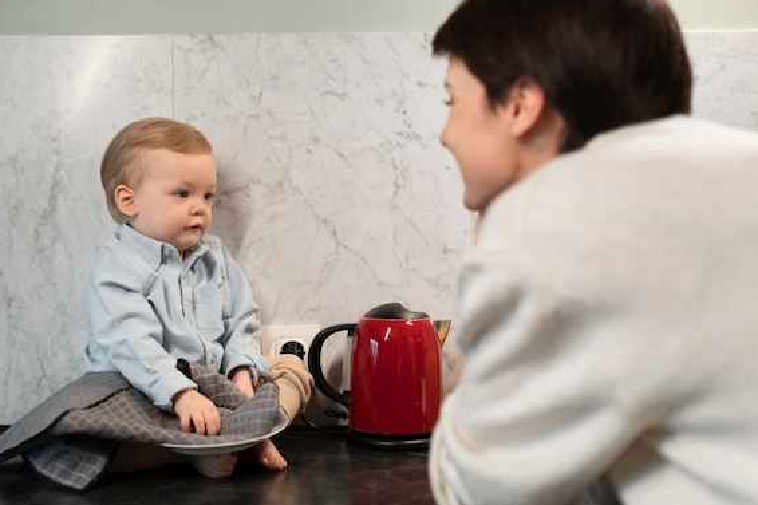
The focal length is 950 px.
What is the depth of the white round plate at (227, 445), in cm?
135.4
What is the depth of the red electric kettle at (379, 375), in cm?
155.6
